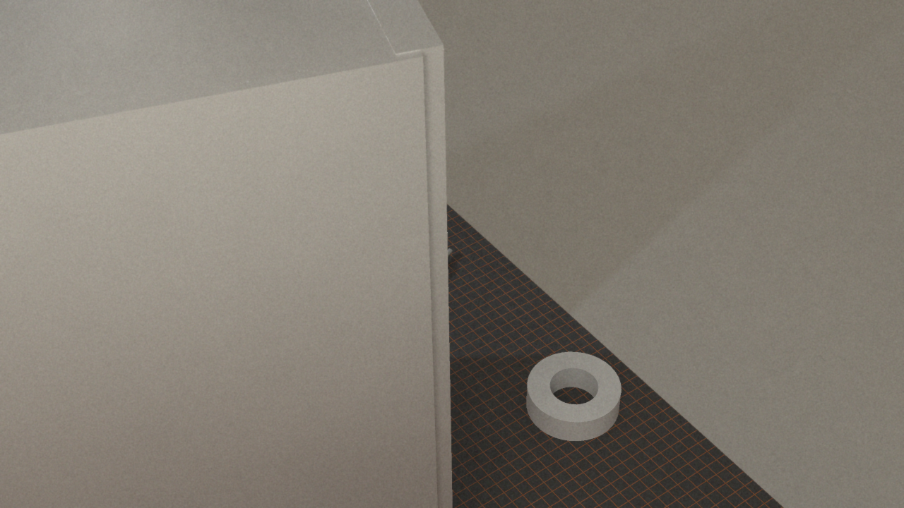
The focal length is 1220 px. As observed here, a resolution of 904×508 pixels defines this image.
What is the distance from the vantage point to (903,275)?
7.489ft

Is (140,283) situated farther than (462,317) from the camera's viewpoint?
No

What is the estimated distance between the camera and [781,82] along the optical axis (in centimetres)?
275.5

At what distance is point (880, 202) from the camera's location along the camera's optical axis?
8.009 feet

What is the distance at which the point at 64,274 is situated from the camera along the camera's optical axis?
39.2cm

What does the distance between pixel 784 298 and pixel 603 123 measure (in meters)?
0.616

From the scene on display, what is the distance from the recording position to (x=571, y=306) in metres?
2.232

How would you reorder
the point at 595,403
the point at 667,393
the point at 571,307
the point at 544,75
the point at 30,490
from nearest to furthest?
1. the point at 30,490
2. the point at 595,403
3. the point at 667,393
4. the point at 571,307
5. the point at 544,75

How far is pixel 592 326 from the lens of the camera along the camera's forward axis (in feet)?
7.198

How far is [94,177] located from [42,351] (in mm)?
73

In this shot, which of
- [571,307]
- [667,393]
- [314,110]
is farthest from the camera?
[571,307]

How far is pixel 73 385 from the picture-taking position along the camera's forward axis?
0.425 m

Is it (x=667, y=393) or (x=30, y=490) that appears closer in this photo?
(x=30, y=490)

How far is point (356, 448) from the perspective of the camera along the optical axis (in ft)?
1.620

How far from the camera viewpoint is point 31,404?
424mm

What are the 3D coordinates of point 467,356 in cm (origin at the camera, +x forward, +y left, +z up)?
(85.3, -1.1, -7.2)

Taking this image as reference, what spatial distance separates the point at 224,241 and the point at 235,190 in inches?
0.84

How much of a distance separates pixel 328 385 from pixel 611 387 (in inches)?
14.72

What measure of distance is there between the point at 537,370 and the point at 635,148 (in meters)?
1.821

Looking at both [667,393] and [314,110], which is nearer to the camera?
[314,110]

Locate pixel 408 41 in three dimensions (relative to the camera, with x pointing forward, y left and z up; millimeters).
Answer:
(386, 14, 67)

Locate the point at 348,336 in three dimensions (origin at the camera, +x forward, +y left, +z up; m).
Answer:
(0.451, 0.038, -0.031)

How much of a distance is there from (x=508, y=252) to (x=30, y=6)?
1956mm
